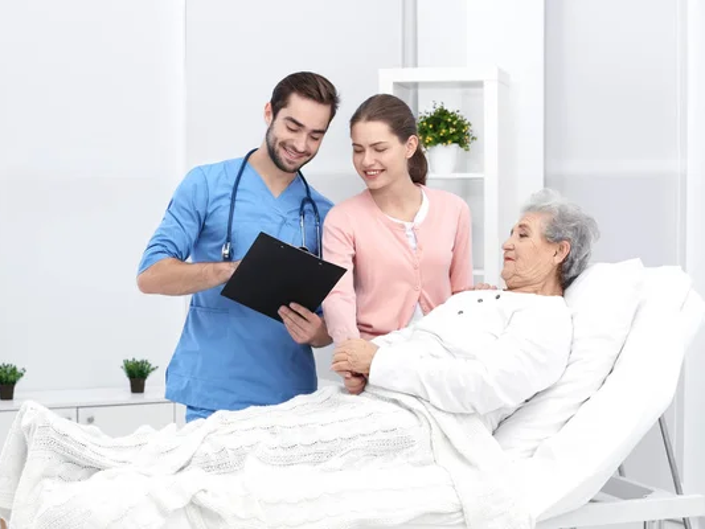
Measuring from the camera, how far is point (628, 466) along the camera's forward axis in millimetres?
3925

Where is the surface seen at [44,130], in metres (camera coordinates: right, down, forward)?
(-1.29, -0.56, 4.78)

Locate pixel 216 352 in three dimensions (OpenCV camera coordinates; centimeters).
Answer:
(-34, 22, 280)

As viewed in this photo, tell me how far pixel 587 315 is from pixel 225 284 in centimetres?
86

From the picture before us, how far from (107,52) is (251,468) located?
3059 millimetres

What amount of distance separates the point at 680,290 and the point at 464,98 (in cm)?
185

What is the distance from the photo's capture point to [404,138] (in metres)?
2.86

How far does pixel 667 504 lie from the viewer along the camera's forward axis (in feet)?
8.33

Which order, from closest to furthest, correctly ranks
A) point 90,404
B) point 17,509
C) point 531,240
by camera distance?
point 17,509 < point 531,240 < point 90,404

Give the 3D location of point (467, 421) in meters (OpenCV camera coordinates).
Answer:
(0.25, 0.35, 2.51)

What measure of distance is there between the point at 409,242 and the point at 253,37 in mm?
2168

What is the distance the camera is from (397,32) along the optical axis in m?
4.87

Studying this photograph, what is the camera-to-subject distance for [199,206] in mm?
2803

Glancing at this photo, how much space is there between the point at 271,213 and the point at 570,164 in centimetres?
170

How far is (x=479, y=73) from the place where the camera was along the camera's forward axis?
13.7ft

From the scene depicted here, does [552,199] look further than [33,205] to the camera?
No

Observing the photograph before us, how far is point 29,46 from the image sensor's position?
15.6ft

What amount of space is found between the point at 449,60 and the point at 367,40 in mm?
391

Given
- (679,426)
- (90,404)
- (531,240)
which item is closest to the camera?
(531,240)

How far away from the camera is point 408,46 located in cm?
489

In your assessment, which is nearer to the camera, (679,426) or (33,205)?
(679,426)

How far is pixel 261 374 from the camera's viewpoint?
2810 mm

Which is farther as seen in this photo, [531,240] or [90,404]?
[90,404]
